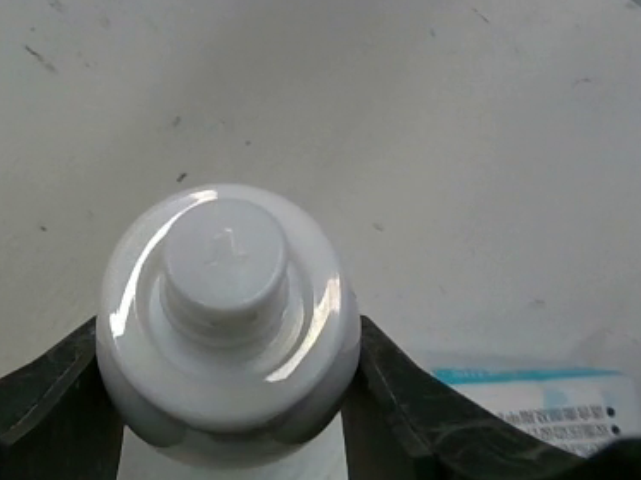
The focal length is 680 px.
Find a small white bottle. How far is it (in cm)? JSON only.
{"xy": [228, 316], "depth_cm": 9.6}
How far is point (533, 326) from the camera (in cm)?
24.6
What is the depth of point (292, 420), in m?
0.109
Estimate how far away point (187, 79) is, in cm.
25.2
